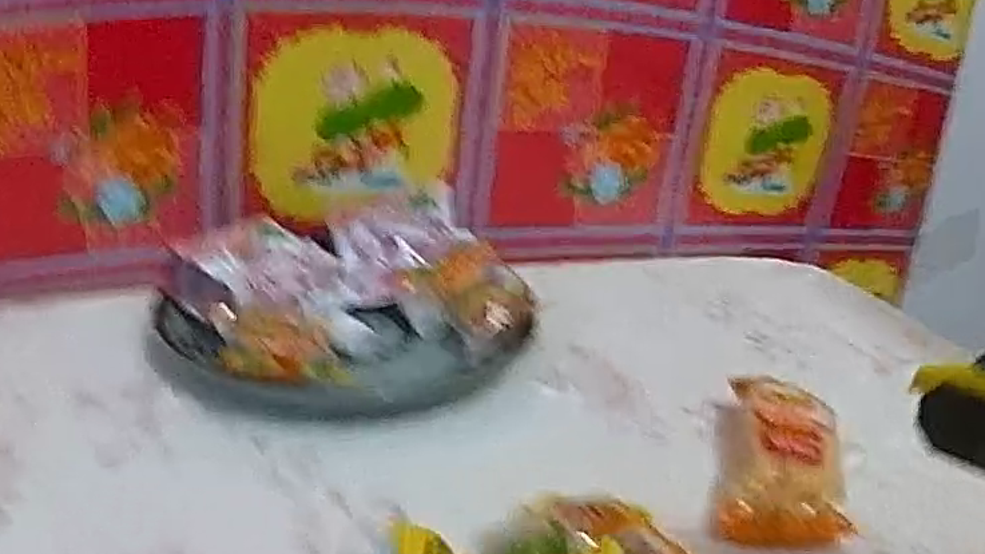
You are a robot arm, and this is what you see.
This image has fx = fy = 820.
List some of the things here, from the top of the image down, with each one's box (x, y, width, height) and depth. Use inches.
- dark round plate: [151, 293, 384, 127]; 13.5 in
- orange snack packet: [714, 377, 140, 170]; 11.1 in

